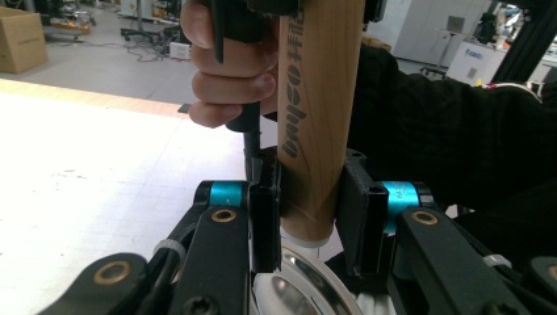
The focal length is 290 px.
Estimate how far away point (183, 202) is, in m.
0.327
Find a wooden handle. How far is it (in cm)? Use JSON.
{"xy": [322, 33], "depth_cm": 7.3}
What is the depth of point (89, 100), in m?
0.525
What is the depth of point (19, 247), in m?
0.243
